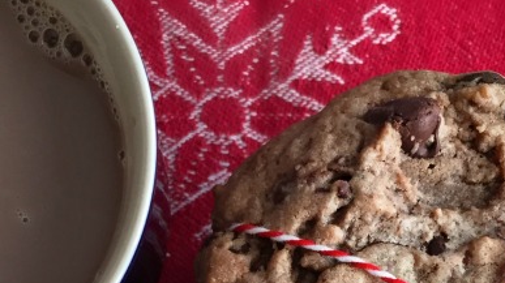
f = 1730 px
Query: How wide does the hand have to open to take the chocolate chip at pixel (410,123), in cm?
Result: 1.0cm
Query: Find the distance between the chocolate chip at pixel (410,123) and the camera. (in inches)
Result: 10.3in
